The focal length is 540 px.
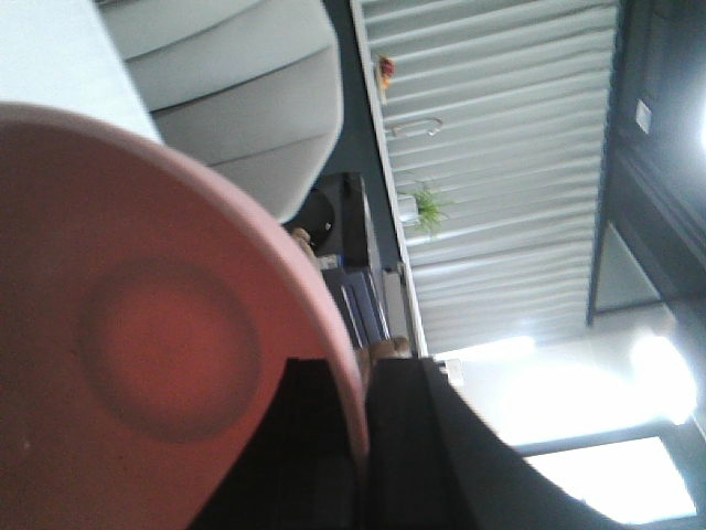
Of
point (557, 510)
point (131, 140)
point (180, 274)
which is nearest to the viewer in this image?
point (557, 510)

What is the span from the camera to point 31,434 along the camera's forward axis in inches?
6.29

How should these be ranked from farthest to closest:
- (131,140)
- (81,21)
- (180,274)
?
(81,21) → (180,274) → (131,140)

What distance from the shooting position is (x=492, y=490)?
75mm

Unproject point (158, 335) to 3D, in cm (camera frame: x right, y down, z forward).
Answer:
(-6.0, 2.6, 17.0)

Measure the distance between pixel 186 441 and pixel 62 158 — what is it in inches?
3.61

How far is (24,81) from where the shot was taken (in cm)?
36.1

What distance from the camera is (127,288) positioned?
16.7cm

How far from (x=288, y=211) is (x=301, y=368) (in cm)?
96.2

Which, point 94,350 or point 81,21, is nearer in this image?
point 94,350

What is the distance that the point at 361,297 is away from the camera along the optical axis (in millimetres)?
1877

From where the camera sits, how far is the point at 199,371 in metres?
0.17

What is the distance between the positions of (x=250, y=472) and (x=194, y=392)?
9.6 centimetres

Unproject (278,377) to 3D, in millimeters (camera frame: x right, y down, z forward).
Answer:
(-21, 37, 161)

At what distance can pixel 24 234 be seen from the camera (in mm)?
148

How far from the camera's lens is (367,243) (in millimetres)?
1941

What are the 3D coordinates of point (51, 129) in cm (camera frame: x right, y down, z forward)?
(-6.4, -2.6, 11.7)

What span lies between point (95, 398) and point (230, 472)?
0.11 m

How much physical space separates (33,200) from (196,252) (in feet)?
0.14

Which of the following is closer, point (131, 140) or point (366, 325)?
point (131, 140)

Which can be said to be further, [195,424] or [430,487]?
[195,424]

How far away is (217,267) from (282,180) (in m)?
0.91

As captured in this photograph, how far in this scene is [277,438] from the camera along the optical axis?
0.295 feet
